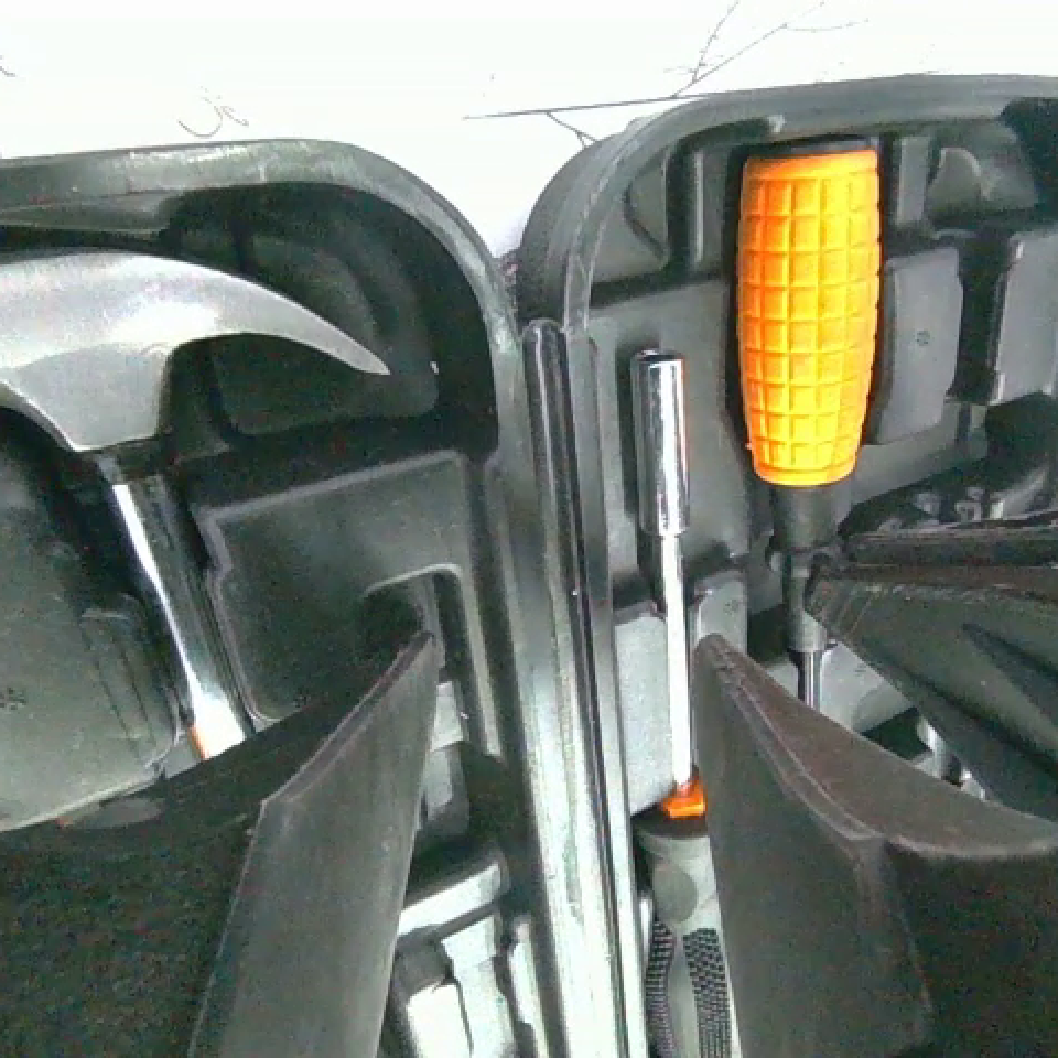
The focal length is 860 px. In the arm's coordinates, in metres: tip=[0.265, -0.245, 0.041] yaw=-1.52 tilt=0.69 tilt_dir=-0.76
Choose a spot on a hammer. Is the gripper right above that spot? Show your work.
Hammer: at (58, 336)
Going straight down, the gripper lands at: (552, 643)
Error right in the image ≈ -0.063 m
Error up in the image ≈ 0.059 m
Image right, in the arm's axes = (cos(yaw), sin(yaw)) = (cos(-1.52), sin(-1.52)) = (0.051, -0.999)
Image up, in the arm's axes = (-sin(yaw), cos(yaw)) = (0.999, 0.051)
Move = error right × image right + error up × image up = -0.063 × (0.051, -0.999) + 0.059 × (0.999, 0.051) = (0.056, 0.066) m
Target = tip + move = (0.265, -0.245) + (0.056, 0.066) = (0.321, -0.179) m
Length of the move = √(0.056² + 0.066²) = 0.087 m
Lined up (within 0.02 m)? 0.087 ≥ 0.02, so no
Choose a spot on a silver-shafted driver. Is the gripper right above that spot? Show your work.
Silver-shafted driver: at (660, 419)
Going straight down, the gripper lands at: (552, 643)
Error right in the image ≈ 0.027 m
Error up in the image ≈ 0.035 m
Image right, in the arm's axes = (cos(yaw), sin(yaw)) = (cos(-1.52), sin(-1.52)) = (0.051, -0.999)
Image up, in the arm's axes = (-sin(yaw), cos(yaw)) = (0.999, 0.051)
Move = error right × image right + error up × image up = 0.027 × (0.051, -0.999) + 0.035 × (0.999, 0.051) = (0.036, -0.025) m
Target = tip + move = (0.265, -0.245) + (0.036, -0.025) = (0.301, -0.270) m
Length of the move = √(0.036² + (-0.025)²) = 0.044 m
Lined up (within 0.02 m)? 0.044 ≥ 0.02, so no
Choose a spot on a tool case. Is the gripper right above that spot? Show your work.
Tool case: at (415, 545)
Going straight down, the gripper lands at: (552, 643)
Error right in the image ≈ -0.022 m
Error up in the image ≈ 0.023 m
Image right, in the arm's axes = (cos(yaw), sin(yaw)) = (cos(-1.52), sin(-1.52)) = (0.051, -0.999)
Image up, in the arm's axes = (-sin(yaw), cos(yaw)) = (0.999, 0.051)
Move = error right × image right + error up × image up = -0.022 × (0.051, -0.999) + 0.023 × (0.999, 0.051) = (0.022, 0.023) m
Target = tip + move = (0.265, -0.245) + (0.022, 0.023) = (0.287, -0.222) m
Length of the move = √(0.022² + 0.023²) = 0.032 m
Lined up (within 0.02 m)? 0.032 ≥ 0.02, so no
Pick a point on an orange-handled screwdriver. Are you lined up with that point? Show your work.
Orange-handled screwdriver: at (807, 236)
Going straight down, the gripper lands at: (552, 643)
Error right in the image ≈ 0.056 m
Error up in the image ≈ 0.065 m
Image right, in the arm's axes = (cos(yaw), sin(yaw)) = (cos(-1.52), sin(-1.52)) = (0.051, -0.999)
Image up, in the arm's axes = (-sin(yaw), cos(yaw)) = (0.999, 0.051)
Move = error right × image right + error up × image up = 0.056 × (0.051, -0.999) + 0.065 × (0.999, 0.051) = (0.068, -0.053) m
Target = tip + move = (0.265, -0.245) + (0.068, -0.053) = (0.333, -0.298) m
Length of the move = √(0.068² + (-0.053)²) = 0.086 m
Lined up (within 0.02 m)? 0.086 ≥ 0.02, so no
